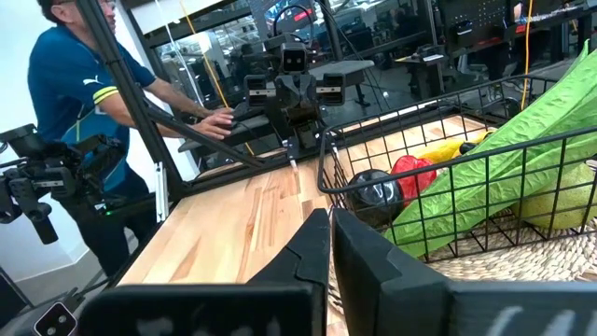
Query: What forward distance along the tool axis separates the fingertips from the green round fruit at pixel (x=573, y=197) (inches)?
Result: Approximately 5.7 inches.
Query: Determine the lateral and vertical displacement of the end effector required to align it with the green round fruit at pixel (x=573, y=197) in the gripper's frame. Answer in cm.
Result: Shift 23.0 centimetres right and 6.3 centimetres down.
